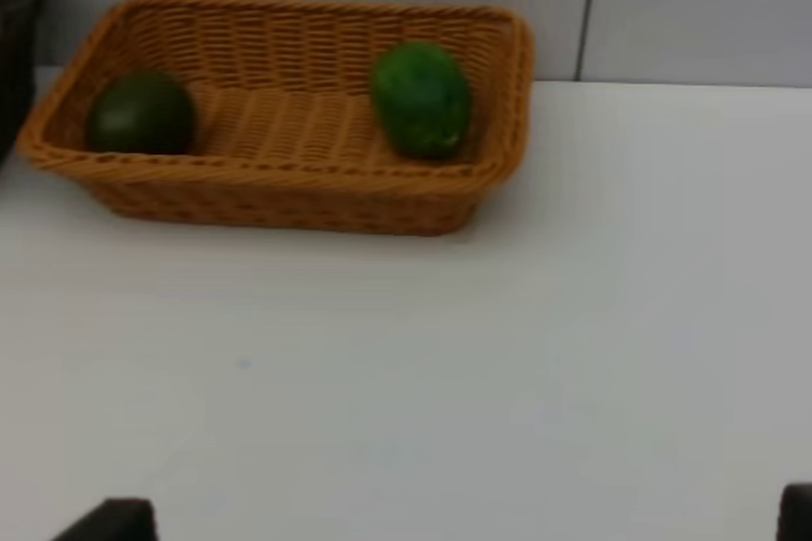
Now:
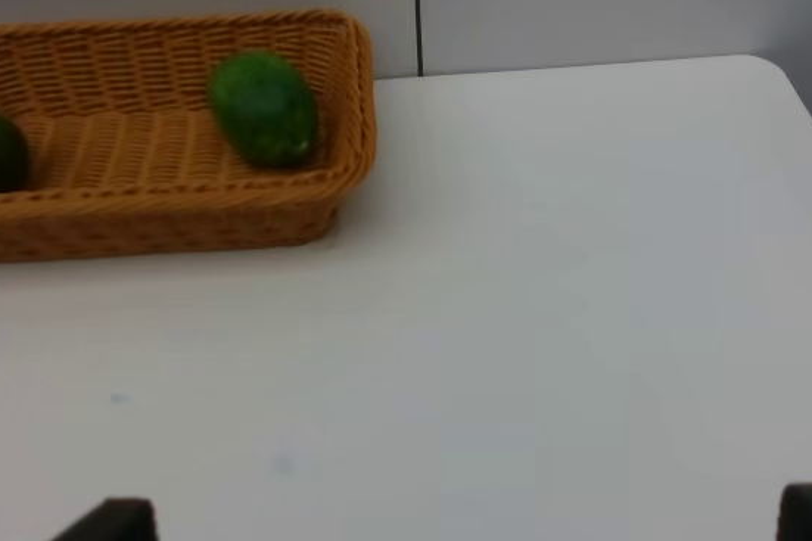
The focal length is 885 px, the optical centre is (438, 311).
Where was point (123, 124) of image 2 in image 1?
[284, 101]
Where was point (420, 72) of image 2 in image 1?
[578, 77]
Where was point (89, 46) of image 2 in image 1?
[265, 22]
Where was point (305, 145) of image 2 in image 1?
[455, 139]
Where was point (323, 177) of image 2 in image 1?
[469, 172]
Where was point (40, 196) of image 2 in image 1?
[203, 162]
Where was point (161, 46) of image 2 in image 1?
[332, 29]
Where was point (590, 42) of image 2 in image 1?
[762, 63]
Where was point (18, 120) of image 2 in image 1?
[189, 86]
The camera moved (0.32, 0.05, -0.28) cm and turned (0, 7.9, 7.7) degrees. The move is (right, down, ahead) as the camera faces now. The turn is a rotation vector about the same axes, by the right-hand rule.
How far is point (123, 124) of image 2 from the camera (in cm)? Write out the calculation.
In image 1: (284, 101)
Lens distortion: small
Corrected for the turn = (284, 101) rotated by (0, -7.9, -7.7) degrees = (126, 125)
Parallax in x = 126 - 123 = 3 px, too small to triangulate
Depth ≈ 62.7 cm
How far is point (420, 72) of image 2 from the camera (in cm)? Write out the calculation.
In image 1: (578, 77)
Lens distortion: small
Corrected for the turn = (578, 77) rotated by (0, -7.9, -7.7) degrees = (423, 71)
Parallax in x = 423 - 420 = 3 px, too small to triangulate
Depth ≈ 68.6 cm
